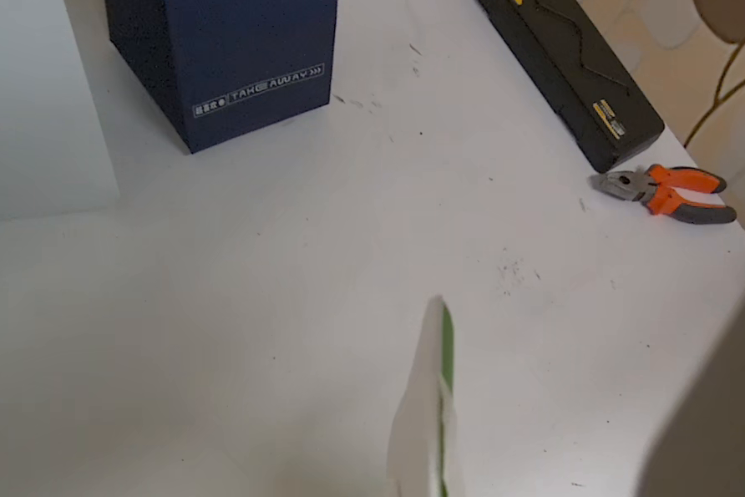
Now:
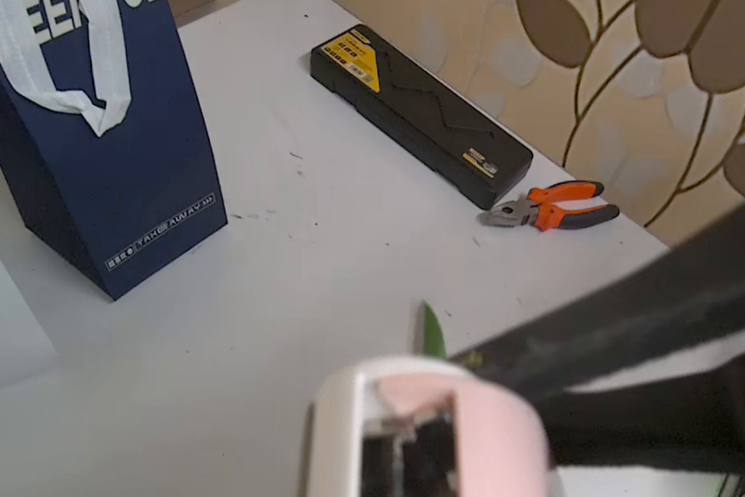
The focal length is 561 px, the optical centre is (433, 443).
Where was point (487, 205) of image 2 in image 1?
[603, 168]
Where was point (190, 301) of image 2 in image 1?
[272, 179]
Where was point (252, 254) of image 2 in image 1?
[346, 146]
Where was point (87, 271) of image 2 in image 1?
[169, 111]
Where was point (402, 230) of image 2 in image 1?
[510, 168]
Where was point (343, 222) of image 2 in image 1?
[450, 141]
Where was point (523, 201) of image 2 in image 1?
[641, 175]
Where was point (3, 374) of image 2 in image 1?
[57, 201]
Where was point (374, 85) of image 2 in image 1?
out of view
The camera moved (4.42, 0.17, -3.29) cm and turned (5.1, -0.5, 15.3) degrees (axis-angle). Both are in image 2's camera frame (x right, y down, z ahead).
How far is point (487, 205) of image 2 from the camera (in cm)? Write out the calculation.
Same point in image 1: (603, 168)
Lens distortion: small, but non-square pixels can throw off triangulation
Estimated depth ~ 57.0 cm
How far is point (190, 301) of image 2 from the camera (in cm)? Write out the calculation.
Same point in image 1: (272, 179)
Lens distortion: small, but non-square pixels can throw off triangulation
Estimated depth ~ 45.1 cm
